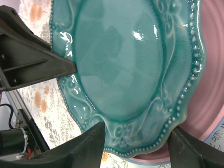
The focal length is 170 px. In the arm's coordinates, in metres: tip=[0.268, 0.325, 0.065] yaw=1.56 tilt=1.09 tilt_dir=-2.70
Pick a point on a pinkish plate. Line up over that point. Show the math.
Pinkish plate: at (219, 80)
Going straight down, the gripper lands at: (137, 125)
Offset right in the picture ≈ 0.063 m
Offset up in the picture ≈ 0.036 m
Picture right, in the arm's axes = (cos(yaw), sin(yaw)) = (cos(1.56), sin(1.56)) = (0.011, 1.000)
Picture up, in the arm's axes = (-sin(yaw), cos(yaw)) = (-1.000, 0.011)
Move = offset right * picture right + offset up * picture up = 0.063 * (0.011, 1.000) + 0.036 * (-1.000, 0.011) = (-0.035, 0.063) m
Goal = tip + move = (0.268, 0.325) + (-0.035, 0.063) = (0.233, 0.388) m
Distance to move = sqrt((-0.035)^2 + 0.063^2) = 0.072 m
Lined up to begin with (within 0.02 m)? 0.072 >= 0.02, so no
